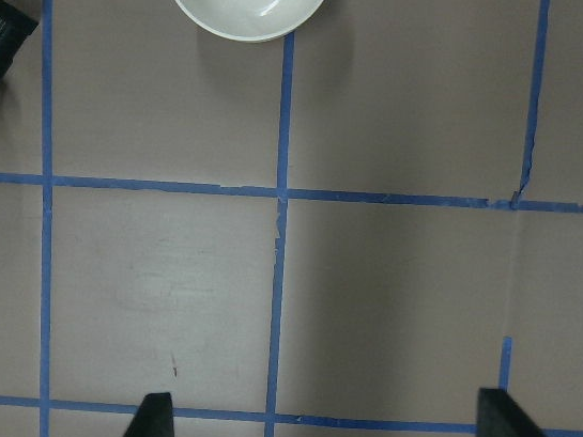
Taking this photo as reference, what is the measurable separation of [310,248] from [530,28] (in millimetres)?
304

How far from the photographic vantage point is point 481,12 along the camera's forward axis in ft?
1.596

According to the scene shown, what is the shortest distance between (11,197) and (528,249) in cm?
53.0

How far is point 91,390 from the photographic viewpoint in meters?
0.522

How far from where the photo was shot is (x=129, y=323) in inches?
20.30

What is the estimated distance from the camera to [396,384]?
52.1cm

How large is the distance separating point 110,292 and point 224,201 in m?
0.152

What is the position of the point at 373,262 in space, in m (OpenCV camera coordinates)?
(0.084, 0.045, 0.509)

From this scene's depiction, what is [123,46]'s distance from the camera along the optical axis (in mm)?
490

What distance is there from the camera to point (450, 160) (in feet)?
1.636

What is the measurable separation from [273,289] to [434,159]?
209mm

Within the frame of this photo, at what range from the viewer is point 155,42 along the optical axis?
0.490m

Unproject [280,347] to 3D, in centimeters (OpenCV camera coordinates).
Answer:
(-1.1, 13.6, 51.8)

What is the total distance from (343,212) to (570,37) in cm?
27.8

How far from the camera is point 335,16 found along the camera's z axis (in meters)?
0.487

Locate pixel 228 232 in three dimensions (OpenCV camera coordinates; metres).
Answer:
(-0.065, 0.014, 0.507)

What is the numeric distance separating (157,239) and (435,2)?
362 millimetres

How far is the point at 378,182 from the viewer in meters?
0.501
